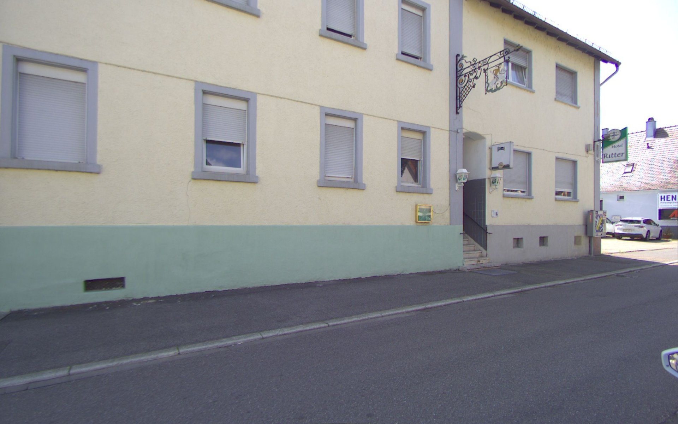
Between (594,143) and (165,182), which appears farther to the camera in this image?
(594,143)

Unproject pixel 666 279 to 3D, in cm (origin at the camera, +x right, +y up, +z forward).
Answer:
(823, -157, 881)

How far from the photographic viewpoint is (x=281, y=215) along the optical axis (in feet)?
24.8

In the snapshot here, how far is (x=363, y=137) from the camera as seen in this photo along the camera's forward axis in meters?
8.66

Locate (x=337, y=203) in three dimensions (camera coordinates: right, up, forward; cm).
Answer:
(-9, 25, 826)

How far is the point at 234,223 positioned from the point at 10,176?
11.3ft

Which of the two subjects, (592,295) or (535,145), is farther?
(535,145)

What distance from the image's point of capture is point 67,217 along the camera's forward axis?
18.6 ft

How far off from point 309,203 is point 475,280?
169 inches

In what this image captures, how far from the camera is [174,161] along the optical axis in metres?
6.48

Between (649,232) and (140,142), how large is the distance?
32.6 m

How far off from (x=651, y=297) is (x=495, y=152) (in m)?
5.51

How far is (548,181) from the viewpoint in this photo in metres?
13.1

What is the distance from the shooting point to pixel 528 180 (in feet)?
40.9

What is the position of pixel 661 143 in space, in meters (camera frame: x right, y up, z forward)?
(27.30, 5.79, 29.70)

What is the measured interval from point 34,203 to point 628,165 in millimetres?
39439

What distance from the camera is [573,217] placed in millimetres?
14123

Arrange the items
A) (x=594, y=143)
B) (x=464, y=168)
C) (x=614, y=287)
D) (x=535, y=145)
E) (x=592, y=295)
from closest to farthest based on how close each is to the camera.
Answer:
1. (x=592, y=295)
2. (x=614, y=287)
3. (x=464, y=168)
4. (x=535, y=145)
5. (x=594, y=143)

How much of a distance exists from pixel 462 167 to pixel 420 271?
3.17 metres

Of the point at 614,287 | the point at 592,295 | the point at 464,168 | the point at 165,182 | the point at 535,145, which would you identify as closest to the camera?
the point at 165,182

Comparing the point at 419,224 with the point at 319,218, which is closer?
the point at 319,218

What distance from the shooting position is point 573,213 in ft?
46.4

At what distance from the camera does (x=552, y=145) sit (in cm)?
1328
